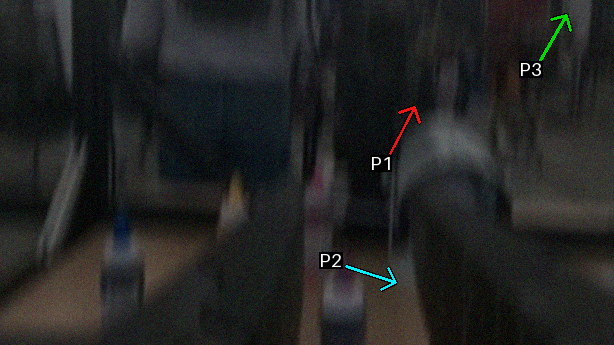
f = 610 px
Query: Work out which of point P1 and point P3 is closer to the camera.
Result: Point P1.
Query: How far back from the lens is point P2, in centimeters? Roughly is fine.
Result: 69cm.
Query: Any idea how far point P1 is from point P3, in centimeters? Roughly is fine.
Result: 486cm.
